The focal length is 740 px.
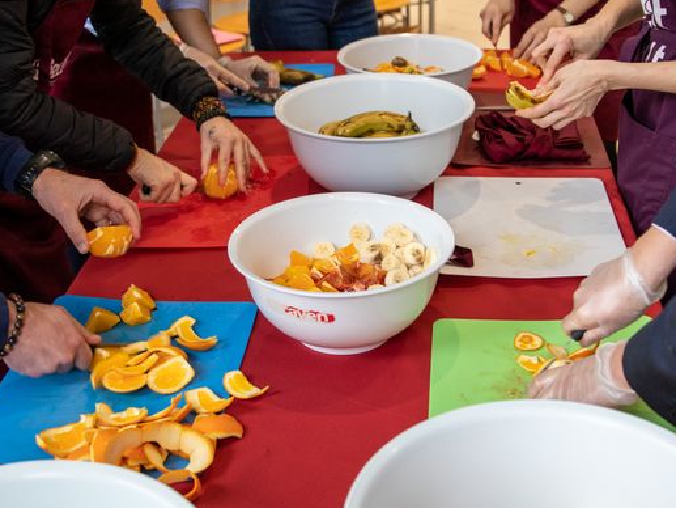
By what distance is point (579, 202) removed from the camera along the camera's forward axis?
1394 mm

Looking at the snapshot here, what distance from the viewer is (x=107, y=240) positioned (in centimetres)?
127

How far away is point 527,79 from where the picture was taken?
199cm

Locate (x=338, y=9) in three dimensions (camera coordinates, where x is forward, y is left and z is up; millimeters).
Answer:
(2377, 0, 790)

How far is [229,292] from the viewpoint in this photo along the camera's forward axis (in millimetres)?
1198

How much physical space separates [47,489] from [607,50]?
2.06m

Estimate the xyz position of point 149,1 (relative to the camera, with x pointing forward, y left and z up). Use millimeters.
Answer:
(3443, 874, 1170)

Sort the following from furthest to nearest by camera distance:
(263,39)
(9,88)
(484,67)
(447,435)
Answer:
(263,39), (484,67), (9,88), (447,435)

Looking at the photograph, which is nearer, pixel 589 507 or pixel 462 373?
pixel 589 507

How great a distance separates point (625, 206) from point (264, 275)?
28.9 inches

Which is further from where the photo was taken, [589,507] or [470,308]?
[470,308]

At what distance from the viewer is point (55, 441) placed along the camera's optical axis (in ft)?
2.90

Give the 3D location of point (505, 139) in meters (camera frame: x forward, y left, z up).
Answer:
(1.57, -0.36, 0.24)

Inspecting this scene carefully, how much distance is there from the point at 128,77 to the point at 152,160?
91cm

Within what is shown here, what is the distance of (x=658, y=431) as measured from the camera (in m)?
0.71

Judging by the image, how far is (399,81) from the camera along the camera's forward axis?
62.6 inches

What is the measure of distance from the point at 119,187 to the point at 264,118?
66cm

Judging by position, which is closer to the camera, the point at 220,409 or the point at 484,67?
the point at 220,409

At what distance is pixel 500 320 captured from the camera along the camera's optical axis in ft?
3.56

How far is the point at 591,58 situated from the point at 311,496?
4.35 feet

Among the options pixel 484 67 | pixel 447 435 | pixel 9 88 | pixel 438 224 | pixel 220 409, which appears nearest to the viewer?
pixel 447 435

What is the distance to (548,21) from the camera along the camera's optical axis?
6.70ft

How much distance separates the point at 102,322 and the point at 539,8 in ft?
5.97
